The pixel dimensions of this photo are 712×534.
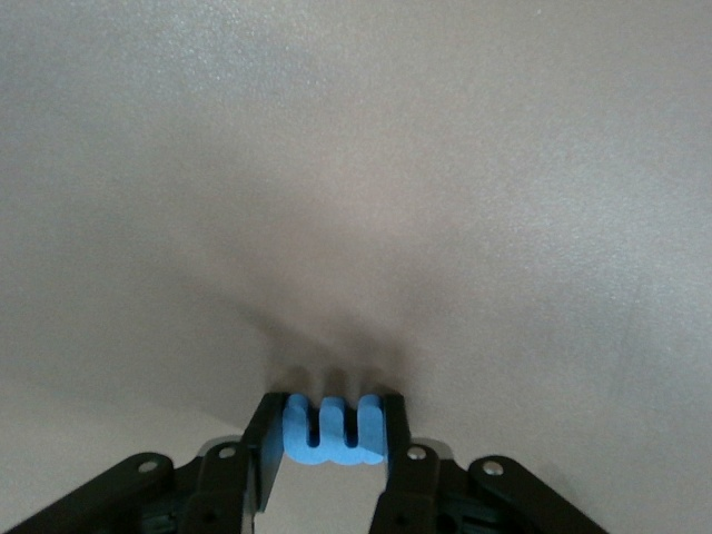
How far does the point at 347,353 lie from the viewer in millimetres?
150

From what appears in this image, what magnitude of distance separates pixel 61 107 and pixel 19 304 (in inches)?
2.73

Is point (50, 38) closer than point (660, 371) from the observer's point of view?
Yes

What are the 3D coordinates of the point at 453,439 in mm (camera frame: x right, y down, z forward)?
(35, 62, 158)

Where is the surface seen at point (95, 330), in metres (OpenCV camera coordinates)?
(-0.093, 0.021, 0.151)

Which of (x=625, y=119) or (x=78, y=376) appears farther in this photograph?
(x=78, y=376)

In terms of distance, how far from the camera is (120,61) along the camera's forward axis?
0.128 meters

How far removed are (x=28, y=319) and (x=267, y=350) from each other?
8.5 cm

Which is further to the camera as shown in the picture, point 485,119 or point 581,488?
point 581,488

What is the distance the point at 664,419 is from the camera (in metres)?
0.154

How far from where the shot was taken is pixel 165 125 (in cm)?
13.3

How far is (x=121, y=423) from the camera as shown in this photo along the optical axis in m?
0.160

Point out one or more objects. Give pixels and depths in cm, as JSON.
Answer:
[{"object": "light blue letter", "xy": [333, 431], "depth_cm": 14.8}]

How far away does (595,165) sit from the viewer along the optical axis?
13.3cm

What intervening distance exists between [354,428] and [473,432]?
0.044 meters

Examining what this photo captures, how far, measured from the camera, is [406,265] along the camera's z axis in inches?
5.60

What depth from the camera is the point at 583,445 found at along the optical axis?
0.518 feet

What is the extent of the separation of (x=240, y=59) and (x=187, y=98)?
20mm
